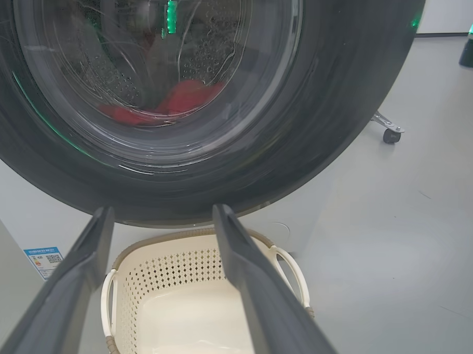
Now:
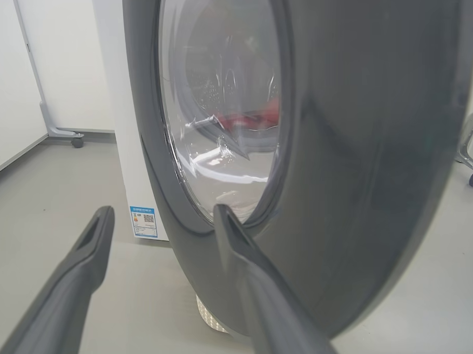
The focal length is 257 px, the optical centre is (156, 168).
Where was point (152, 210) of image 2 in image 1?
[56, 248]
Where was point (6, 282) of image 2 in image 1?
out of view
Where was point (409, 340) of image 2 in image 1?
[366, 336]
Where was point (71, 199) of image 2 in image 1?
out of view
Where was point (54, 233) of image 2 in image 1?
out of view
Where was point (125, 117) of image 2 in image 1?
out of view
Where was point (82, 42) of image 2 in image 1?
out of view
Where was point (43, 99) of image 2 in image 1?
out of view
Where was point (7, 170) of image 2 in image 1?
out of view
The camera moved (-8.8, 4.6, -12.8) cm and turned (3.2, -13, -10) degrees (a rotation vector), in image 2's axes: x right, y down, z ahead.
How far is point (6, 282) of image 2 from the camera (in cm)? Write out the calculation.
Same point in image 1: out of view, so can't triangulate
Depth ~ 60.1 cm
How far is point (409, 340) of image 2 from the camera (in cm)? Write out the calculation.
Same point in image 1: (366, 336)
Lens distortion: too large to triangulate
Depth ~ 42.7 cm
